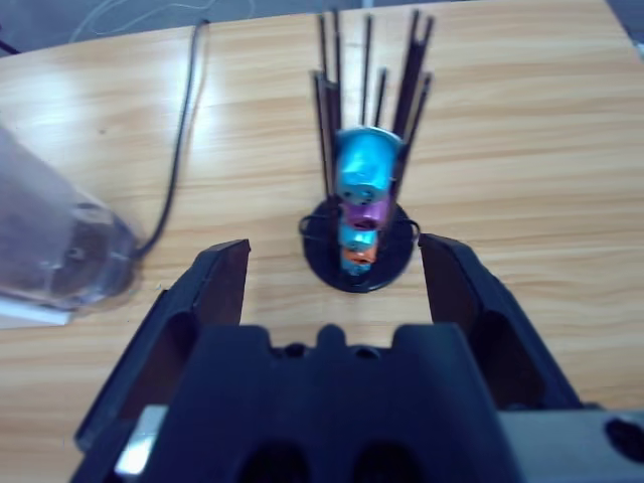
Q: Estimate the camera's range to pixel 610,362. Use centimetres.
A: The z-distance from the camera to pixel 610,362 is 25.3 cm.
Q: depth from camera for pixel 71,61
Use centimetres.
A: Pixel 71,61 lies at roughly 42.2 cm from the camera.
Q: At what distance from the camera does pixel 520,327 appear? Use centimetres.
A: Along the camera's viewing axis, pixel 520,327 is 7.1 cm out.
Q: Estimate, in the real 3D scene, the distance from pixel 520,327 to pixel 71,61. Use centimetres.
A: The Euclidean distance from pixel 520,327 to pixel 71,61 measures 62.7 cm.
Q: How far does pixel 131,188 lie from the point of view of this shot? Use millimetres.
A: Pixel 131,188 appears at a camera distance of 337 mm.
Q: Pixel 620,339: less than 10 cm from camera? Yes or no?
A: No.
